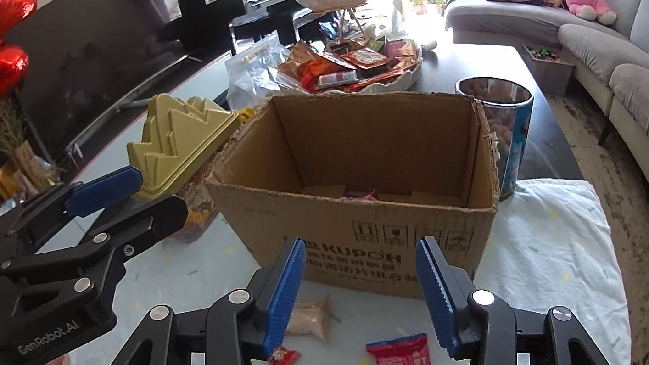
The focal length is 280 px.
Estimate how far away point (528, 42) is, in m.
1.399
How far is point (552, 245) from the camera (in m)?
0.273
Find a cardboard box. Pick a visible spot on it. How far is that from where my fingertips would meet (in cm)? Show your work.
Where the fingertips would meet: at (362, 244), depth ~ 12.9 cm
Cardboard box: at (278, 182), depth ~ 33.9 cm
Forward = object depth - fingertip depth = 33.9 - 12.9 = 21.0 cm
Right of the fingertips ~ -10.2 cm
Down from the fingertips ~ -1.6 cm
Straight-line distance = sqrt(forward**2 + right**2 + down**2) = sqrt(21.0**2 + (-10.2)**2 + (-1.6)**2) = 23.4 cm
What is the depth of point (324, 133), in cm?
33.0
